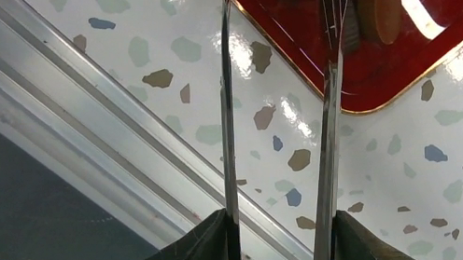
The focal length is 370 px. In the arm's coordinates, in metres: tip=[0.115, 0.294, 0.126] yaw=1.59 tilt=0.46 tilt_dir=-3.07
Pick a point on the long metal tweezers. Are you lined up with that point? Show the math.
Long metal tweezers: at (234, 251)
Going straight down, the gripper lands at: (287, 132)
Error right in the picture ~ -0.019 m
Error up in the picture ~ -0.014 m
Picture right, in the arm's axes = (cos(yaw), sin(yaw)) = (cos(1.59), sin(1.59)) = (-0.019, 1.000)
Picture up, in the arm's axes = (-sin(yaw), cos(yaw)) = (-1.000, -0.019)
Move = error right * picture right + error up * picture up = -0.019 * (-0.019, 1.000) + (-0.014) * (-1.000, -0.019) = (0.014, -0.019) m
New position = tip + move = (0.115, 0.294) + (0.014, -0.019) = (0.129, 0.275) m
Length of the move = sqrt(0.014**2 + (-0.019)**2) = 0.024 m
Lined up (within 0.02 m)? 0.024 >= 0.02, so no
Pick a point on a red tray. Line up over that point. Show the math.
Red tray: at (455, 10)
Going straight down, the gripper lands at: (287, 132)
Error right in the picture ~ 0.101 m
Error up in the picture ~ 0.078 m
Picture right, in the arm's axes = (cos(yaw), sin(yaw)) = (cos(1.59), sin(1.59)) = (-0.019, 1.000)
Picture up, in the arm's axes = (-sin(yaw), cos(yaw)) = (-1.000, -0.019)
Move = error right * picture right + error up * picture up = 0.101 * (-0.019, 1.000) + 0.078 * (-1.000, -0.019) = (-0.080, 0.100) m
New position = tip + move = (0.115, 0.294) + (-0.080, 0.100) = (0.035, 0.394) m
Length of the move = sqrt((-0.080)**2 + 0.100**2) = 0.128 m
Lined up already (within 0.02 m)? 0.128 >= 0.02, so no
